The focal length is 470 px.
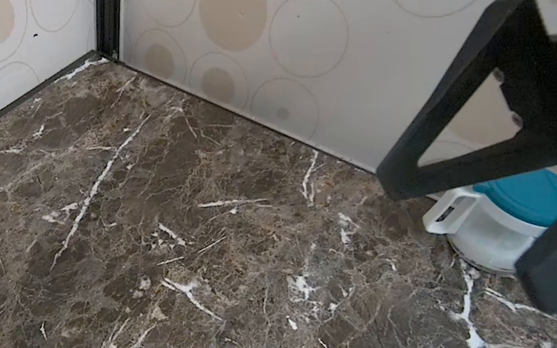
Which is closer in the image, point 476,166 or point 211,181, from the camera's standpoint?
point 476,166

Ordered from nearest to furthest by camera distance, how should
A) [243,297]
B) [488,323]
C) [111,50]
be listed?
1. [243,297]
2. [488,323]
3. [111,50]

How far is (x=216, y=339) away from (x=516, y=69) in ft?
1.014

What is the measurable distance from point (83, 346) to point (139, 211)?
0.172 meters

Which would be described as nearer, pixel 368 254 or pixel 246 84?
pixel 368 254

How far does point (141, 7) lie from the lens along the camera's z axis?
2.470 ft

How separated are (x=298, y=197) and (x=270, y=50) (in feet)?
0.733

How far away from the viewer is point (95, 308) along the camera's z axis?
1.361 feet

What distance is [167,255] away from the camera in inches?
19.01

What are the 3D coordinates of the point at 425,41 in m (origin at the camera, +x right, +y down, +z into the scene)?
(0.155, -0.139, 0.646)

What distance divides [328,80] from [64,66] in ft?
1.314

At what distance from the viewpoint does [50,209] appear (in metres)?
0.484

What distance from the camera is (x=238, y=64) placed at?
74.1cm

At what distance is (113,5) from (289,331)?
560 millimetres

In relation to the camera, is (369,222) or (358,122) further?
(358,122)

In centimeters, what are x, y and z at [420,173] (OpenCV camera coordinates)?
(5.3, 0.1, 22.2)

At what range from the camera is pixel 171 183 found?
0.562 m

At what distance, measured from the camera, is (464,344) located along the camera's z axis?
0.506m

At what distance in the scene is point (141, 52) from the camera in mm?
793

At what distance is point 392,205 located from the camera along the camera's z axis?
0.627 metres

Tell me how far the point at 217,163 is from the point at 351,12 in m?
0.235

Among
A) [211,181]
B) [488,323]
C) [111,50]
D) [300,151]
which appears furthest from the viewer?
[111,50]

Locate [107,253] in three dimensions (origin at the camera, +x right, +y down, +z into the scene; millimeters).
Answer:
(-176, 77, 463)
